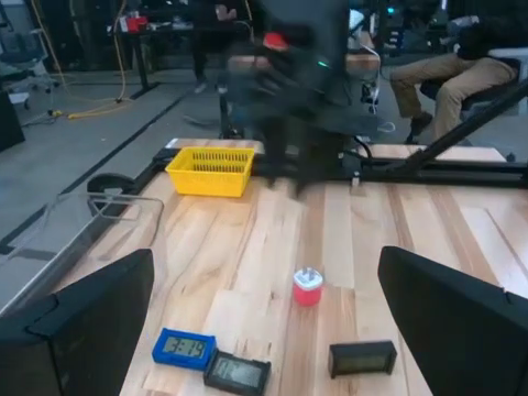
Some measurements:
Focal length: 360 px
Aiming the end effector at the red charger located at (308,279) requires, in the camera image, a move down.
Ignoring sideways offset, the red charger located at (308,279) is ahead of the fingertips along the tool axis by 11 inches.
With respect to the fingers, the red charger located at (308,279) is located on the right.
